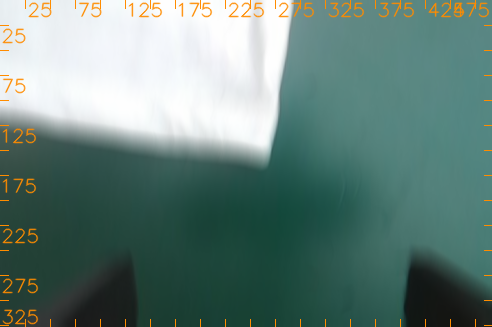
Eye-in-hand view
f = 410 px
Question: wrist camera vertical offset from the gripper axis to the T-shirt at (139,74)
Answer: Go 2.1in up.

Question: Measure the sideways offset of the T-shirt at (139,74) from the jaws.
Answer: It comes to 2.2in left.

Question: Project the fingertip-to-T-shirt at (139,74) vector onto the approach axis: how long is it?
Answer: 3.1in or so.

